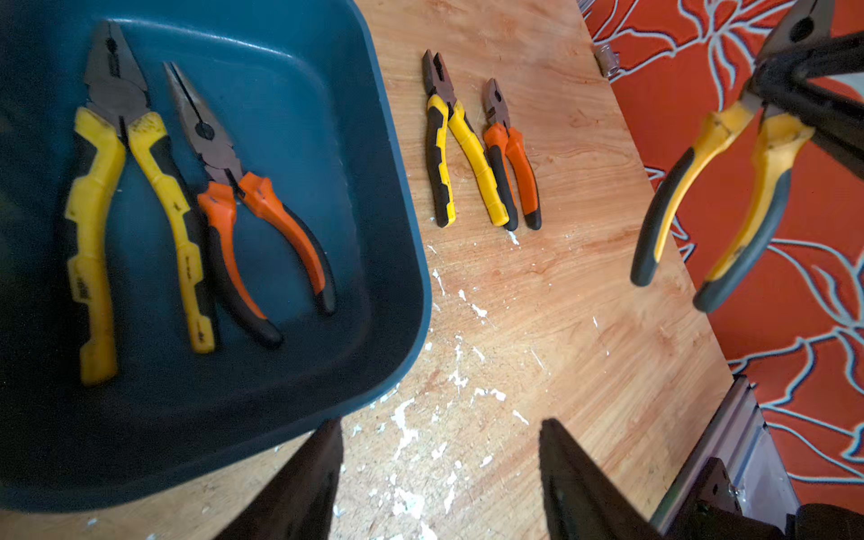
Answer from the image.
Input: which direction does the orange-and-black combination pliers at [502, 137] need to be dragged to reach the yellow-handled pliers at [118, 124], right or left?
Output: left
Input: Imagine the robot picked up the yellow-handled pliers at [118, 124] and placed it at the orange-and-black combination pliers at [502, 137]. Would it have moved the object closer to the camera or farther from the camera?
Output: farther
